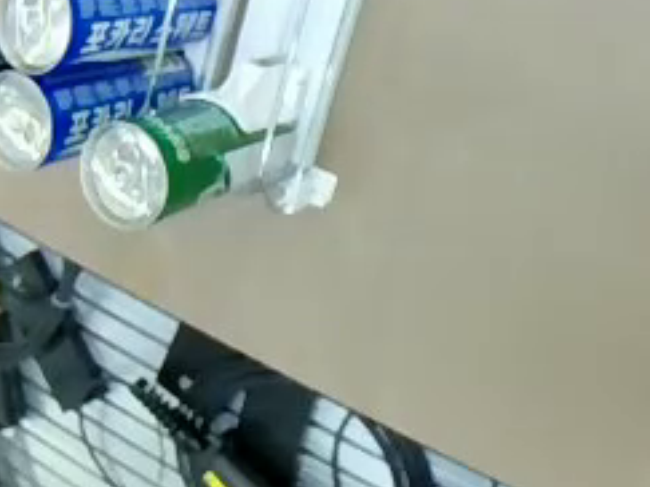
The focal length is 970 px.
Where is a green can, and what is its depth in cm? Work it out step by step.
Pixel: (151, 167)
Edge pixels: (158, 113), (187, 208)
Size in the image = sqrt((187 - 158)^2 + (208 - 113)^2) = 99 px
True size: about 4.7 cm
Depth = focal length * true size / size in the image = 970 * 4.7 / 99 = 46.1 cm
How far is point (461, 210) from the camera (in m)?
0.542
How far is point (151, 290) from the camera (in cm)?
62.8
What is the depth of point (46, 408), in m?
0.892
